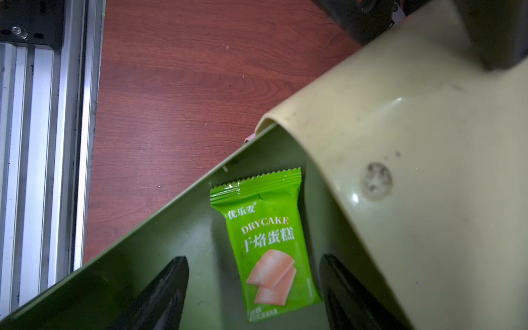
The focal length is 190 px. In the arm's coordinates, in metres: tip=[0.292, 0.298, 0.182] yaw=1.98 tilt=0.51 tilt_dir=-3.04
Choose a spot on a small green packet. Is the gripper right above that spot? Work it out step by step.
Small green packet: pixel (255, 202)
Going straight down, the gripper lands at: (253, 256)
Offset right in the image ≈ 0.001 m
Offset up in the image ≈ 0.029 m
Image right, in the arm's axes = (cos(yaw), sin(yaw)) = (cos(1.98), sin(1.98)) = (-0.398, 0.917)
Image up, in the arm's axes = (-sin(yaw), cos(yaw)) = (-0.917, -0.398)
Move = offset right · image right + offset up · image up = 0.001 · (-0.398, 0.917) + 0.029 · (-0.917, -0.398) = (-0.027, -0.011) m
Goal = tip + move = (0.292, 0.298) + (-0.027, -0.011) = (0.265, 0.287) m
Distance to move = √((-0.027)² + (-0.011)²) = 0.029 m
Lined up (within 0.02 m)? 0.029 ≥ 0.02, so no
